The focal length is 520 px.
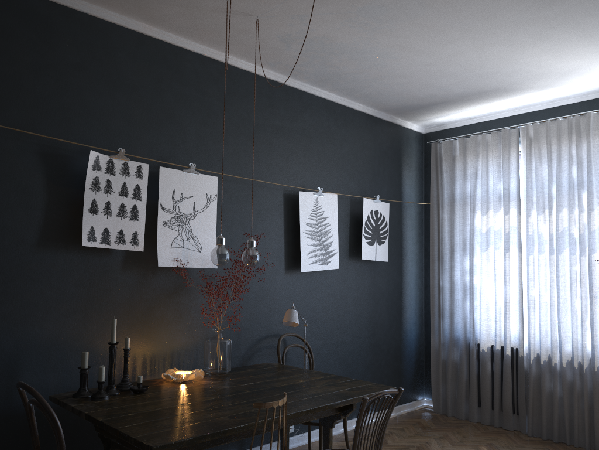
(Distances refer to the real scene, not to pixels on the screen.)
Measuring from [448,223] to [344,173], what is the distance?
127 centimetres

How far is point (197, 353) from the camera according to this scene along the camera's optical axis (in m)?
3.60

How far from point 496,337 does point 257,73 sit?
126 inches

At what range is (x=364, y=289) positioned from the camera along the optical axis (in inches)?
193

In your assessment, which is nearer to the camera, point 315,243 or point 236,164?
point 236,164

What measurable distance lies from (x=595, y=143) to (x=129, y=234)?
3.77m

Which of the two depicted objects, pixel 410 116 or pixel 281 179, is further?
pixel 410 116

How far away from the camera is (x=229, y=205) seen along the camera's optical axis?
3842 mm

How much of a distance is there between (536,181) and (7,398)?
4.32 metres

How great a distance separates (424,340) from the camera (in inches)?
220

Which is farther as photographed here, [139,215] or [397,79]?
[397,79]

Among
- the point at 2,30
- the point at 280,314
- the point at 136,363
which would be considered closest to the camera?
the point at 2,30

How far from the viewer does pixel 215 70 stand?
3.81 metres

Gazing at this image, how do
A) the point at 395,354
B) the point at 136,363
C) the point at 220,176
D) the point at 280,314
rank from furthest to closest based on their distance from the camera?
the point at 395,354 → the point at 280,314 → the point at 220,176 → the point at 136,363

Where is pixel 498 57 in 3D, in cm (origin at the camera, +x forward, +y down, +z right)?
(381, -129, 146)

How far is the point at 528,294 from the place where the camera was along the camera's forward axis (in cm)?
460

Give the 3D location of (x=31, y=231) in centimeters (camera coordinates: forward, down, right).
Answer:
(289, -1, -149)

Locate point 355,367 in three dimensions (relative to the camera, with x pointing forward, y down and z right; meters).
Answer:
(4.77, 1.23, 0.51)

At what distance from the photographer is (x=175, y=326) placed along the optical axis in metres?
3.49

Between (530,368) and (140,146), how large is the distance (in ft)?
12.2

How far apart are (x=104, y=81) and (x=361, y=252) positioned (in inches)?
106

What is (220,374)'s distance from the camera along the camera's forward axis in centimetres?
334

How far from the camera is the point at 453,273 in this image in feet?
17.1
